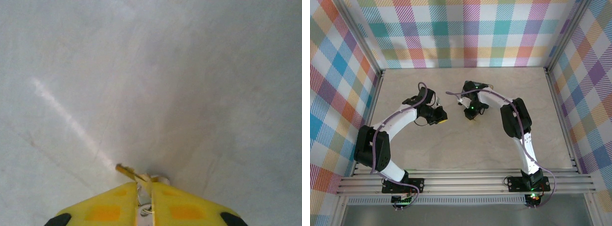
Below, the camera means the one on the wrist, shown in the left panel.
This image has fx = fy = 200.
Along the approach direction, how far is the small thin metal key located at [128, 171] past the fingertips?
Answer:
Around 6mm forward.
